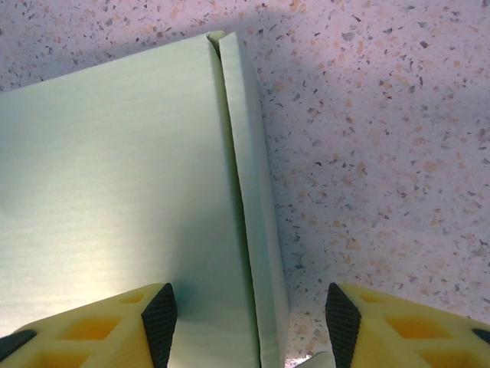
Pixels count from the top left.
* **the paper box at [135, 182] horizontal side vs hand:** left
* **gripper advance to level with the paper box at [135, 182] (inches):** 0.7
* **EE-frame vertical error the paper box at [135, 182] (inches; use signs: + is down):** -1.3
